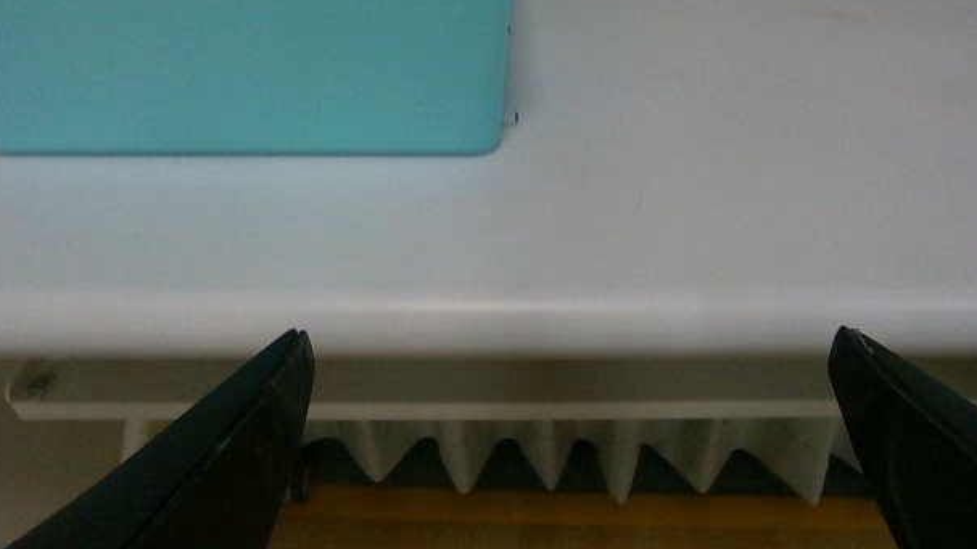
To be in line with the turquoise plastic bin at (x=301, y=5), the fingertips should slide nine centimetres left.
